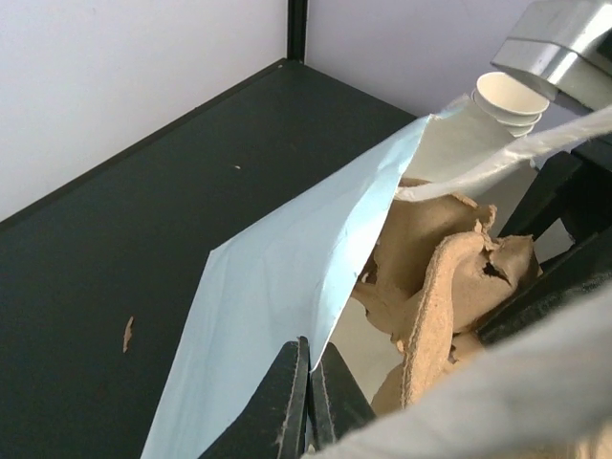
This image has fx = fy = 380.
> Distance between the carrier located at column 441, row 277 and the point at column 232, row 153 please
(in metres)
0.524 m.
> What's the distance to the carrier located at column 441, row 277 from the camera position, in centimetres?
11.9 cm.
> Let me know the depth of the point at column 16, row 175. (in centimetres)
48.9 cm.
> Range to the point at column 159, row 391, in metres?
0.376 m.
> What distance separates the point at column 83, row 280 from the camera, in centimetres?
44.6 cm.
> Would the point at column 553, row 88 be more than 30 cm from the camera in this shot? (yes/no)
No.
